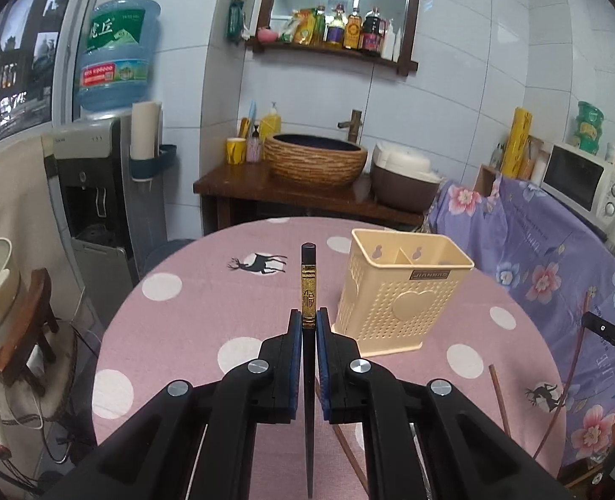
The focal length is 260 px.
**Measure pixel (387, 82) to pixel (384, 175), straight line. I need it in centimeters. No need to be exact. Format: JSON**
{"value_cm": 59}

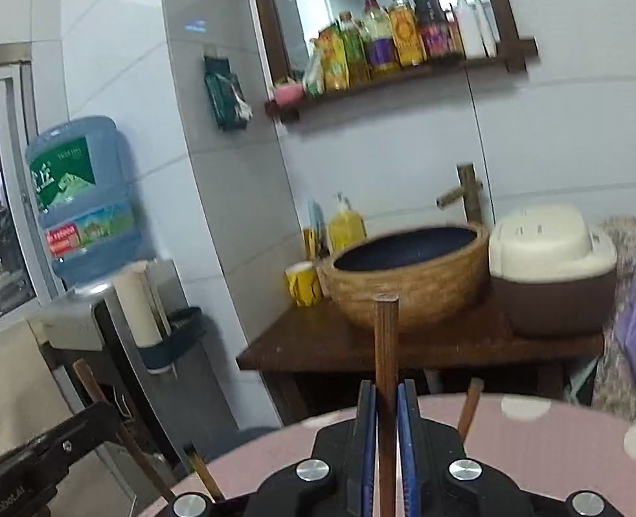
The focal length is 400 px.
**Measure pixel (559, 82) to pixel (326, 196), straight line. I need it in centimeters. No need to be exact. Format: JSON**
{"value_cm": 75}

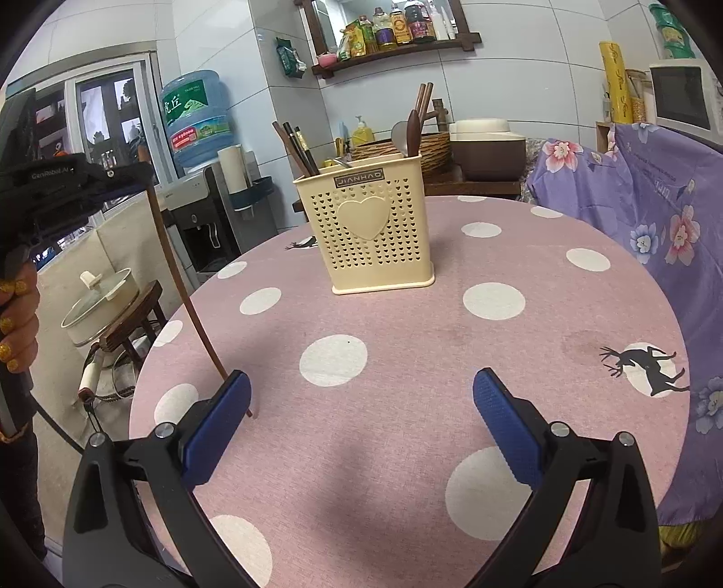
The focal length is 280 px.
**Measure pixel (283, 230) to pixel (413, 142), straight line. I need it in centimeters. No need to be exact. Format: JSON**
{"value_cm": 99}

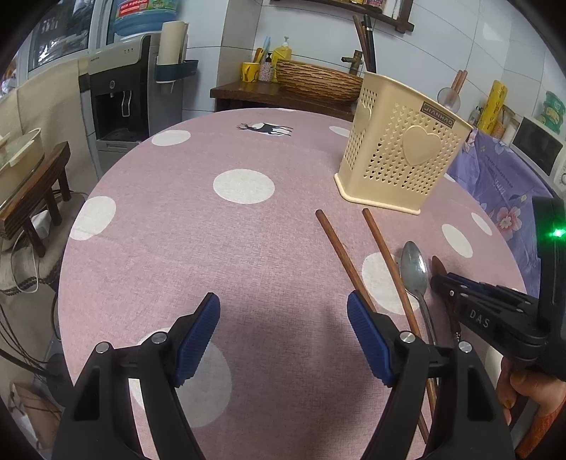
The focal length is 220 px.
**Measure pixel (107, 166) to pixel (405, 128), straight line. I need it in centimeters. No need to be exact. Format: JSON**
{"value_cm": 106}

